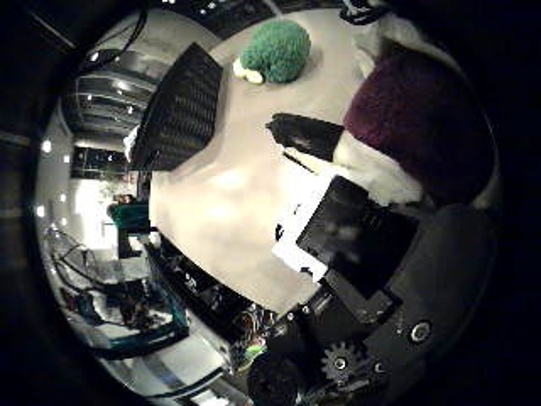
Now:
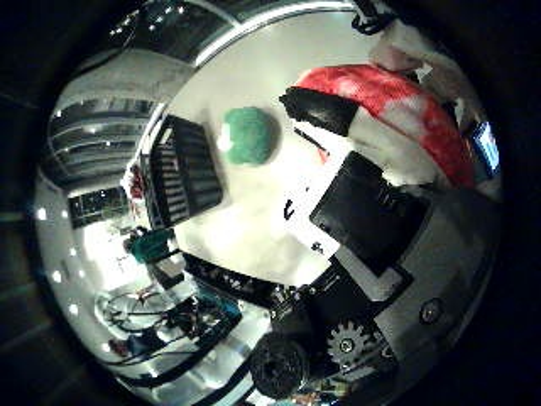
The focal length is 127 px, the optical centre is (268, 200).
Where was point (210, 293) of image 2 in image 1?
[162, 287]
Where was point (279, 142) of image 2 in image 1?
[318, 69]
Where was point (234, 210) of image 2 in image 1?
[219, 159]
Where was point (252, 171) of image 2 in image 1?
[268, 99]
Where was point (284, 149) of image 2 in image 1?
[325, 74]
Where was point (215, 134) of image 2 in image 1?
[233, 72]
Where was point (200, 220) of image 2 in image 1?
[175, 179]
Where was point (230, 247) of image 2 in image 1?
[197, 223]
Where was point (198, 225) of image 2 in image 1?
[171, 187]
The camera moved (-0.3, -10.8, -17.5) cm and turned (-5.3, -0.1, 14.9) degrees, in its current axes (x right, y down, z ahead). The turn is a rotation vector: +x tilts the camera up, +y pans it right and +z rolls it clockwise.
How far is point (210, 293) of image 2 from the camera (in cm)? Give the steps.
Same point in image 1: (162, 287)
Lens distortion: too large to triangulate
Depth by eye ≈ 49.8 cm
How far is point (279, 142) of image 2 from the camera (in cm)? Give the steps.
Same point in image 1: (318, 69)
Lens distortion: too large to triangulate
Depth by eye ≈ 29.4 cm
